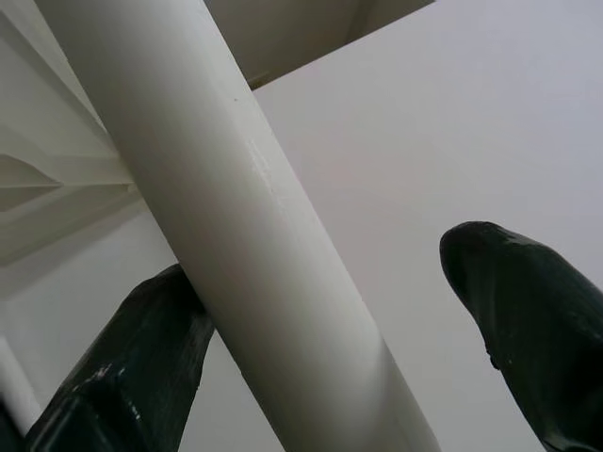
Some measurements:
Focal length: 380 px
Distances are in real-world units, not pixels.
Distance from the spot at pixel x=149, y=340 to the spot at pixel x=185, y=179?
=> approx. 29 millimetres
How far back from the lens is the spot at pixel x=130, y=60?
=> approx. 70 millimetres
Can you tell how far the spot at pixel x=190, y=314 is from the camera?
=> approx. 73 millimetres
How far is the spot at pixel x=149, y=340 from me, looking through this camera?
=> approx. 64 millimetres
